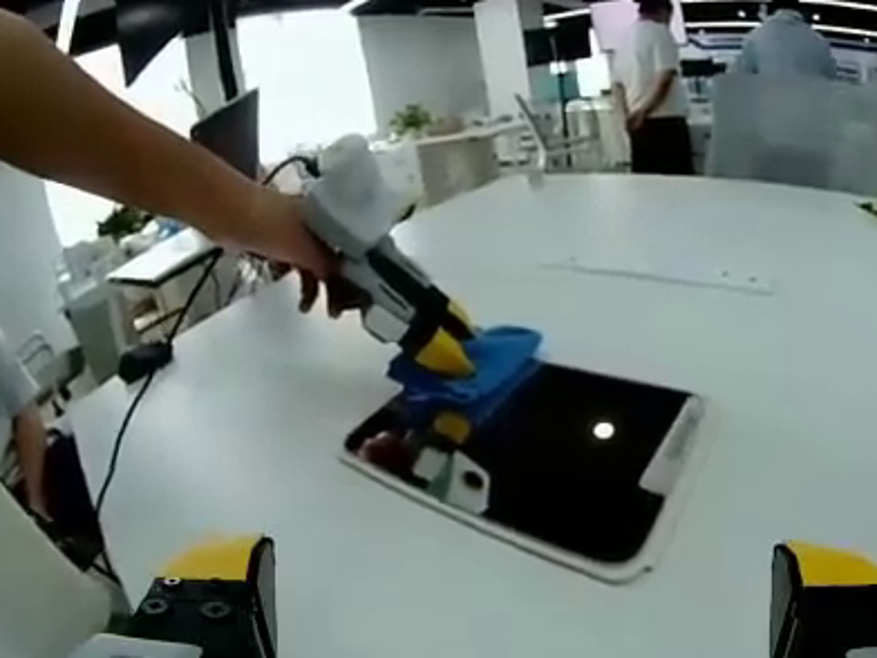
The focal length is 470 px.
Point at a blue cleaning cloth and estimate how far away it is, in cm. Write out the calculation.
Pixel: (502, 352)
Endpoints: (404, 399), (535, 361)
Size in the image = √((535 − 404)² + (399 − 361)²) = 136 px
True size ≈ 11.2 cm
Depth = focal length × true size ÷ size in the image = 470 × 11.2 ÷ 136 = 38.7 cm
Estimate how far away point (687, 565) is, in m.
0.21
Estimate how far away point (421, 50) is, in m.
5.28
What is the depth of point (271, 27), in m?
3.77
